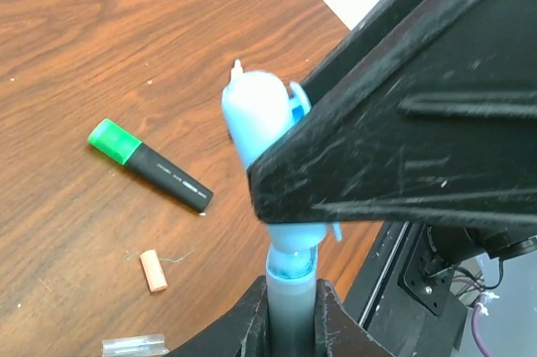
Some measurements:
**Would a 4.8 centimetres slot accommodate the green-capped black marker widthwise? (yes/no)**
yes

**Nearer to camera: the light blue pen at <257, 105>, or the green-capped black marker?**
the light blue pen

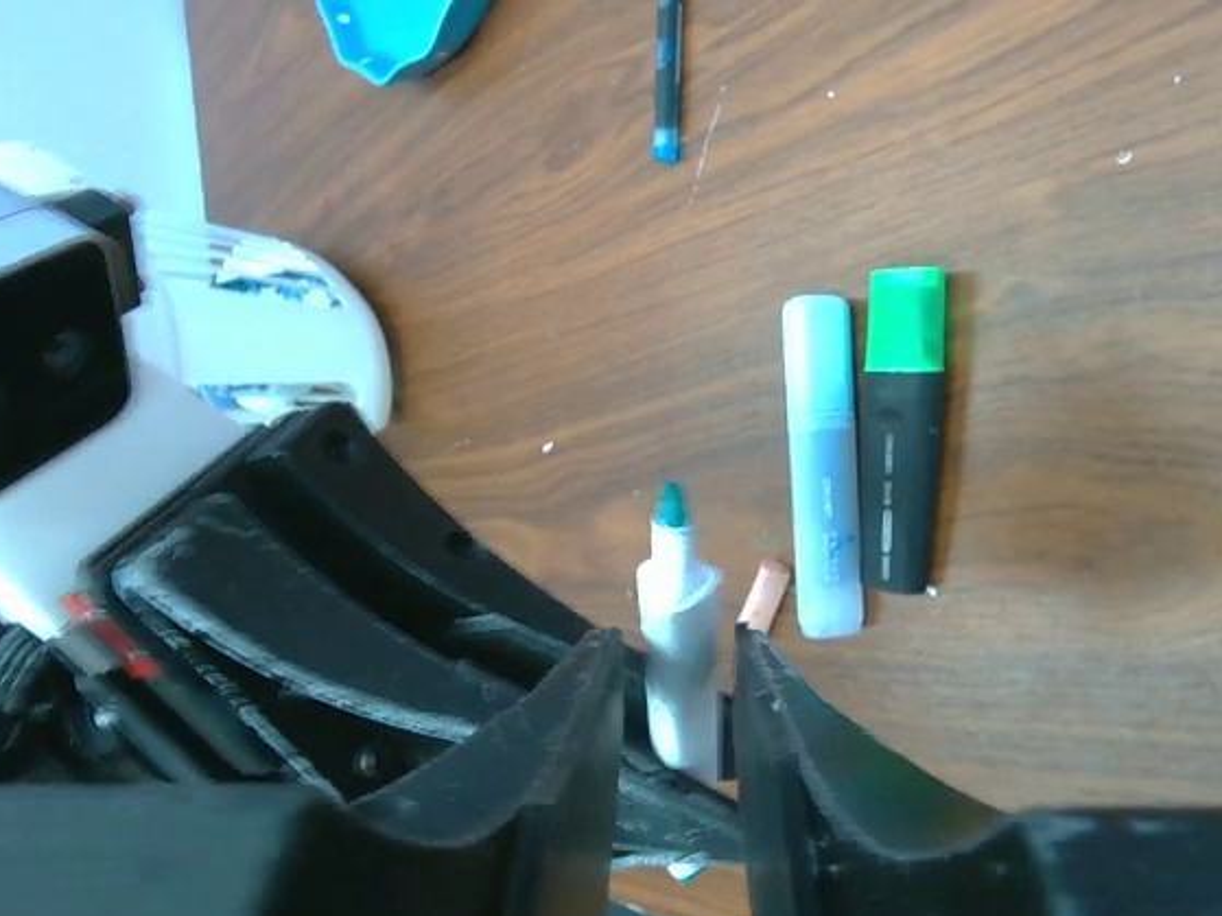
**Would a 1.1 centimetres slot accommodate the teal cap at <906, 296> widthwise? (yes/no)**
no

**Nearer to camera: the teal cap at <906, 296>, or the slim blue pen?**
the teal cap

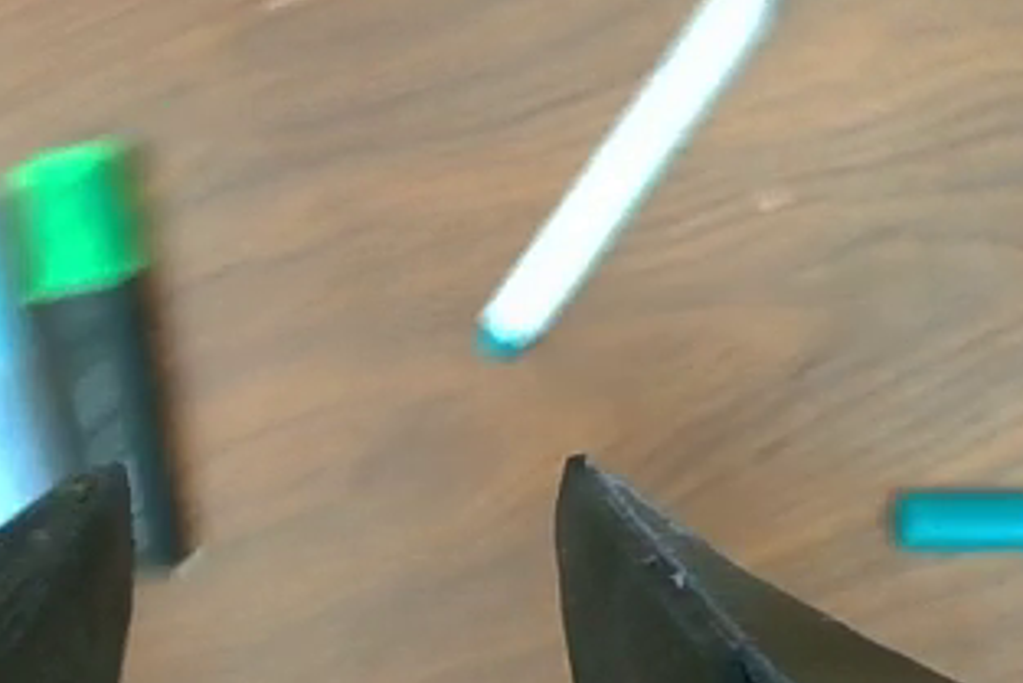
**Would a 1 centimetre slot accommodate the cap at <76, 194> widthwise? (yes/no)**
no

